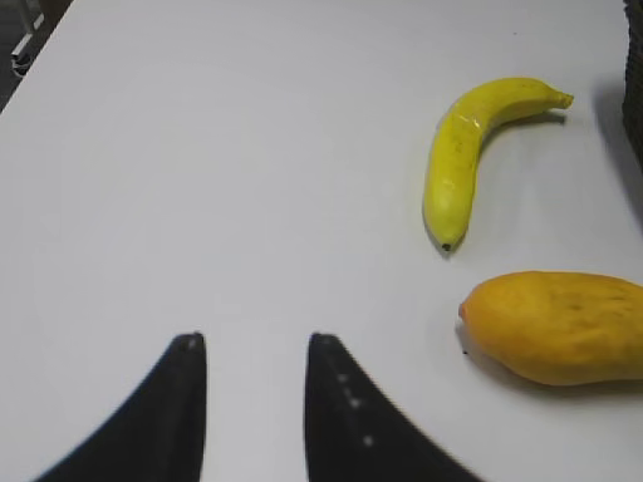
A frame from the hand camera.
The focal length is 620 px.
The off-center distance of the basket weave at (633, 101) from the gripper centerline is 258 mm to the right.
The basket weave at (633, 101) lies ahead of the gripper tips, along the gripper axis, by 319 mm.
